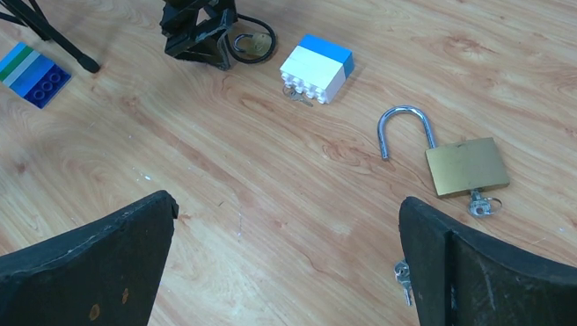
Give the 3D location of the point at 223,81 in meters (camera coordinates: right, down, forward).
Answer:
(-0.084, -0.107, 0.493)

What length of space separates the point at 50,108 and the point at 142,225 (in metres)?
0.530

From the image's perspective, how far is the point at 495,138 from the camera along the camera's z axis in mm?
379

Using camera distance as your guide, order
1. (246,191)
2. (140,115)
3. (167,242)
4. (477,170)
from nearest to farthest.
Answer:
(167,242), (477,170), (246,191), (140,115)

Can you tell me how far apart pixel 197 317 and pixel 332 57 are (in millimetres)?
312

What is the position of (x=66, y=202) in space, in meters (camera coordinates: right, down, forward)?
(-0.276, 0.049, 0.476)

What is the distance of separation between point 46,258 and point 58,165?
48.6 centimetres

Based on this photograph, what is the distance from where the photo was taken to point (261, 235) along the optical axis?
0.398 meters

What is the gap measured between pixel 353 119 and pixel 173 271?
25.6 centimetres

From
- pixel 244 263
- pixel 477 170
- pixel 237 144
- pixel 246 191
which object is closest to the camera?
pixel 477 170

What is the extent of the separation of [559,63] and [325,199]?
0.292m

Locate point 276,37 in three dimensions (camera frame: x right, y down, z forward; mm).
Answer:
(-15, -168, 500)

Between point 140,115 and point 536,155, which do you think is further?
point 140,115

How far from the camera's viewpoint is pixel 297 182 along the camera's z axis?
412 millimetres

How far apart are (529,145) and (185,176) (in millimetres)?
373

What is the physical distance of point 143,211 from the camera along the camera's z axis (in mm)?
124

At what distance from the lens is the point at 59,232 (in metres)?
0.461

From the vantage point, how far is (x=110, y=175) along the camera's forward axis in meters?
0.476

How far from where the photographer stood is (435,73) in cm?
42.4

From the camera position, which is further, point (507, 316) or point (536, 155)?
point (536, 155)

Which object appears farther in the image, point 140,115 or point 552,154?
point 140,115

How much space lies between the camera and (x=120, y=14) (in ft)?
1.957

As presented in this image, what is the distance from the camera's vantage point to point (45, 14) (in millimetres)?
643
